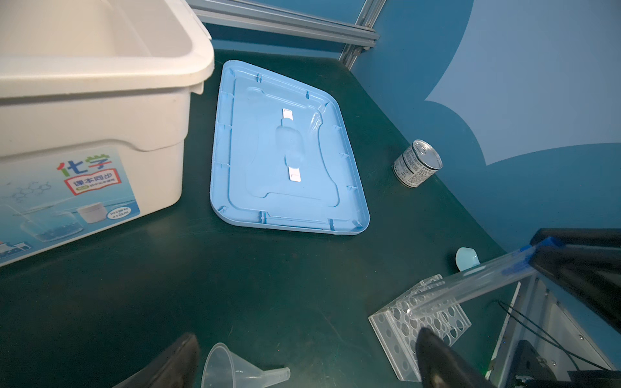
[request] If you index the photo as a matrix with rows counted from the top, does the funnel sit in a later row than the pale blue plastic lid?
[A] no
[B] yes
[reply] [B]
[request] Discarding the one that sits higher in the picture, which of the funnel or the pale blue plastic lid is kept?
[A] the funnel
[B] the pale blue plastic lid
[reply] [A]
